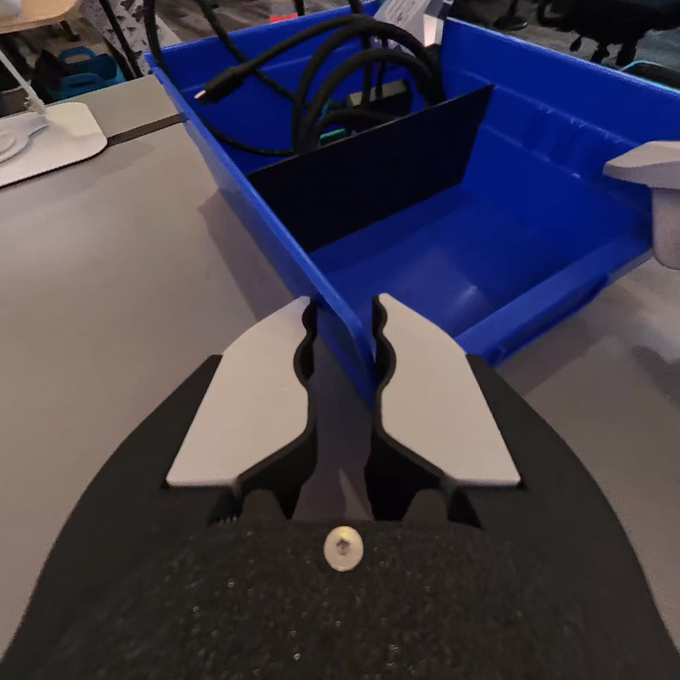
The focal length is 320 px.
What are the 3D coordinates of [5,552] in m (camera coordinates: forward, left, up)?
(0.161, 0.155, -0.098)

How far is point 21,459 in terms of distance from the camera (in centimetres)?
18.4

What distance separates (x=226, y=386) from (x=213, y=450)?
0.019m

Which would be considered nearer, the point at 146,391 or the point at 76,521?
the point at 76,521

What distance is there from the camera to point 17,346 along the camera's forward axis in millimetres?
223

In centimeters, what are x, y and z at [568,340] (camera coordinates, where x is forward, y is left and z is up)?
(19.8, -14.3, 0.1)

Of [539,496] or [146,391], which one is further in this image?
[146,391]

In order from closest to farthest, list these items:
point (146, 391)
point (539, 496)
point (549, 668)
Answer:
point (549, 668), point (539, 496), point (146, 391)

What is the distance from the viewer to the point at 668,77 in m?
0.979

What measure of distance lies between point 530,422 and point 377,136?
196mm

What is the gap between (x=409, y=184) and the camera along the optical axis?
9.74 inches

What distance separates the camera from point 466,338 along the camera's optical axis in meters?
0.137

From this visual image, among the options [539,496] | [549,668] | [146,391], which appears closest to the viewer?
[549,668]

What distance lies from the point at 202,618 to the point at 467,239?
0.848 feet

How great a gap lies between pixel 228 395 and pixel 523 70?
27.0cm

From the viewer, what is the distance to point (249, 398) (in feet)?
0.266

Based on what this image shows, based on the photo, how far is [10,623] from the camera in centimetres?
14.7

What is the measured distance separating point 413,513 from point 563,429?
0.515 feet

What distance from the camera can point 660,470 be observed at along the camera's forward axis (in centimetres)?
15.9

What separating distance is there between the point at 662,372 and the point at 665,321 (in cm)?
4.1

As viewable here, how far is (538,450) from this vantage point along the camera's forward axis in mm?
68

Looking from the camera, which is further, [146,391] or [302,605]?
[146,391]

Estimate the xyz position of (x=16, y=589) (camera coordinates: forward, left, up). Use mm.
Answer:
(154, 142, -109)
